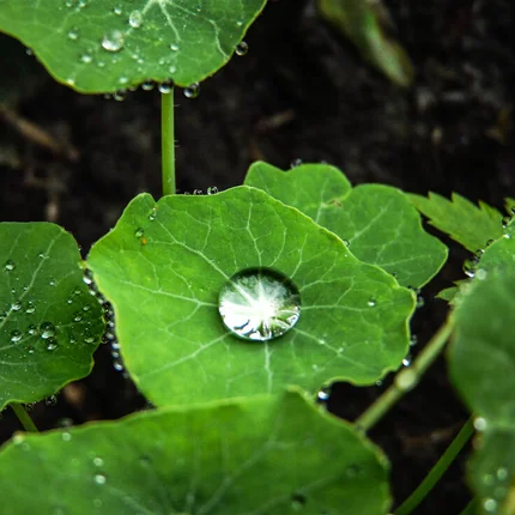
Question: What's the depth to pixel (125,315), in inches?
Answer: 4.2 in

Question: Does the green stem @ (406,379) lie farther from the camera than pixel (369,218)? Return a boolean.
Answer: false

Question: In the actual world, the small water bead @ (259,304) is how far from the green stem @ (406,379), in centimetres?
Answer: 1.9 cm

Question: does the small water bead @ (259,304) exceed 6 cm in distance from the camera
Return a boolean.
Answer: true

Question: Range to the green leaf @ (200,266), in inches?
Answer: 4.5 in

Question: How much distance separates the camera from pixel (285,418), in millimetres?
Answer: 95 mm

